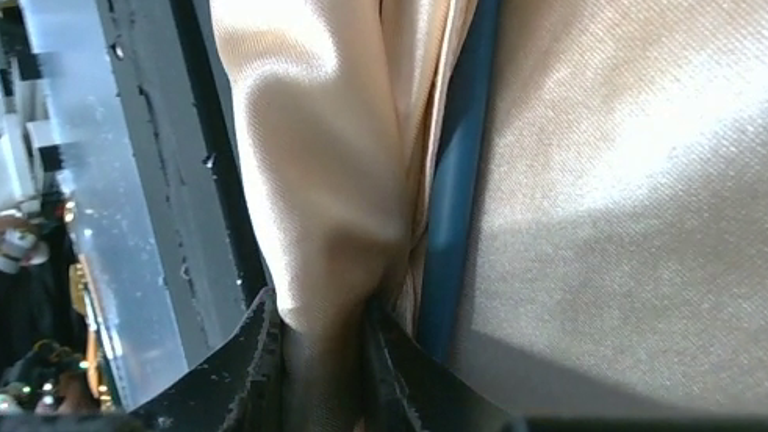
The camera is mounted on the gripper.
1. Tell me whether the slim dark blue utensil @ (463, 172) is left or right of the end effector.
right
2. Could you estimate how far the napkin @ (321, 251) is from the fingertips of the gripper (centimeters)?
3.9
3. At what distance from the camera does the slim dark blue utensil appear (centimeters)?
11.2
